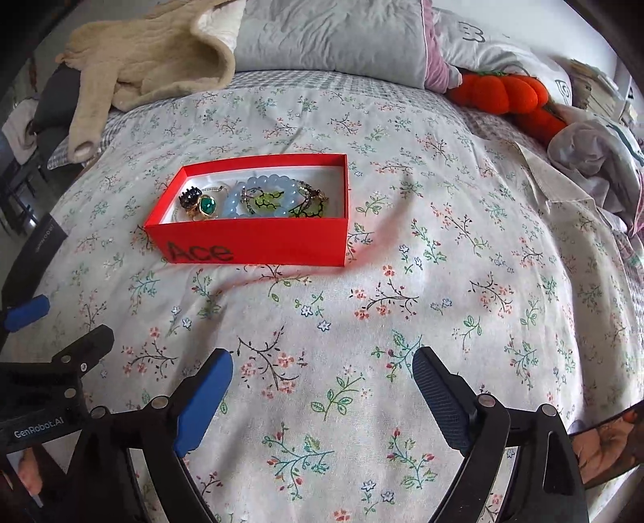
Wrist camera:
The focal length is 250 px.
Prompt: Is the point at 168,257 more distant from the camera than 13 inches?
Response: no

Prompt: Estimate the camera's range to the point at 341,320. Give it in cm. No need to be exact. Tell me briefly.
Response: Looking through the camera, the point at 341,320 is about 19 centimeters away.

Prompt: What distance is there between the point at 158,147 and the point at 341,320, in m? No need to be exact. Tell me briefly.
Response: distance from the point at 158,147 to the point at 341,320 is roughly 0.47 meters

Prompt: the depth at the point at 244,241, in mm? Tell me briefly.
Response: The z-distance from the camera to the point at 244,241 is 191 millimeters.

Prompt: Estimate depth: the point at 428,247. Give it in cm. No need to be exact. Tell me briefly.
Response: Relative to the camera, the point at 428,247 sits at a depth of 23 centimeters.

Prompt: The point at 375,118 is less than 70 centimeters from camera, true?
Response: yes

